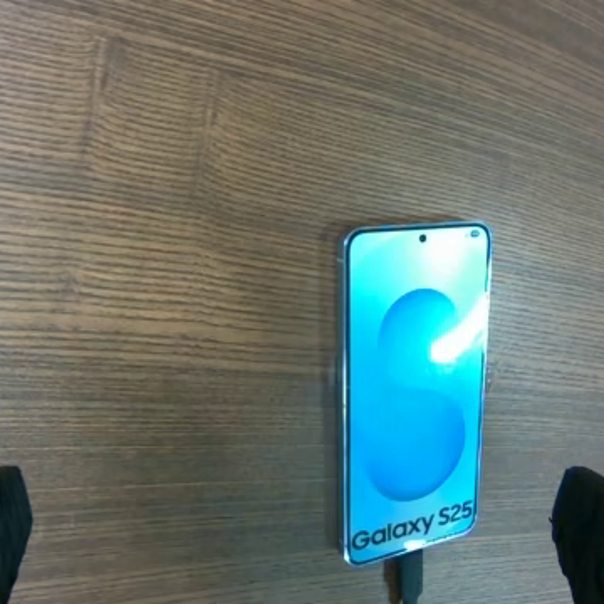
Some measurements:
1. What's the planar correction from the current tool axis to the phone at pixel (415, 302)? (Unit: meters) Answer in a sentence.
To line the gripper up with the phone at pixel (415, 302) in its own frame, it should move 0.048 meters to the right and 0.025 meters down.
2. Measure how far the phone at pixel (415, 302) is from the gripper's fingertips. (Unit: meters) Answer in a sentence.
The distance from the fingertips to the phone at pixel (415, 302) is 0.139 meters.
